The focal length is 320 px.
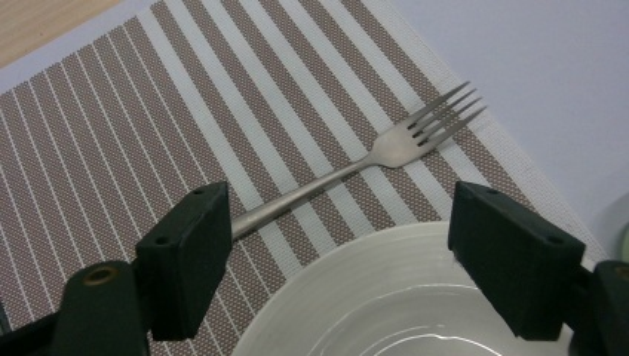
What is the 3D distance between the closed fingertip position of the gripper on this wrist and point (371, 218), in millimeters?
81

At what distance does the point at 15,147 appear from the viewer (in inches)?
8.83

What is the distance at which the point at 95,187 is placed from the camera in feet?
0.693

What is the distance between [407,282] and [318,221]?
0.062 meters

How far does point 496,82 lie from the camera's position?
0.656 ft

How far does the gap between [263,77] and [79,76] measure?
0.139 metres

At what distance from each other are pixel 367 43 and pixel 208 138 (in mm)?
124

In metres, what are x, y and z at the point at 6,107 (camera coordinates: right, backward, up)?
(-0.225, -0.234, 0.052)

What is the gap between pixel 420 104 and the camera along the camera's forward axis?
203mm

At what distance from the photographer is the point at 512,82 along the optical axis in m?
0.199

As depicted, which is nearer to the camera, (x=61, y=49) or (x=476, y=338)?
(x=476, y=338)

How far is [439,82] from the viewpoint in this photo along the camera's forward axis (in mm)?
205

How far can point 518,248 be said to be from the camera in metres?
0.065

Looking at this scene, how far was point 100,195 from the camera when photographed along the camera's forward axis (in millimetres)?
210

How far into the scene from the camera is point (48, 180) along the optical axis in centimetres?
21.6

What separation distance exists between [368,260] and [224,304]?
3.62 inches

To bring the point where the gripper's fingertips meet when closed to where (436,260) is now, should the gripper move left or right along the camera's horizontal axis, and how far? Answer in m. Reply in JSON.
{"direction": "right", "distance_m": 0.048}

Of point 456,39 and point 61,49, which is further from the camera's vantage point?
point 61,49

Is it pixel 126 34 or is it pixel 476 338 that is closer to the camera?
pixel 476 338

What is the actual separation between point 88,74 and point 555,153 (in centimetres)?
31.6

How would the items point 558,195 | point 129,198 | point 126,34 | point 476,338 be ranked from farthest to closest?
point 126,34
point 129,198
point 558,195
point 476,338

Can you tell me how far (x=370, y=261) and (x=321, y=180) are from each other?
2.43 inches

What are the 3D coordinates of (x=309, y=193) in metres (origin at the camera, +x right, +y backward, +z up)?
(-0.003, -0.194, -0.009)

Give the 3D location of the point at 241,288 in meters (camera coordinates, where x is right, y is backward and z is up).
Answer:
(-0.043, -0.187, -0.064)

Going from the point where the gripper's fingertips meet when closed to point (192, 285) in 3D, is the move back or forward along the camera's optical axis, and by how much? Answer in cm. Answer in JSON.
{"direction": "back", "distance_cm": 4.4}

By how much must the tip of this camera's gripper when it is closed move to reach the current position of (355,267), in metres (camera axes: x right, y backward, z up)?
(0.009, -0.035, -0.034)

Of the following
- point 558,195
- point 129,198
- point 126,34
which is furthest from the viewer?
point 126,34
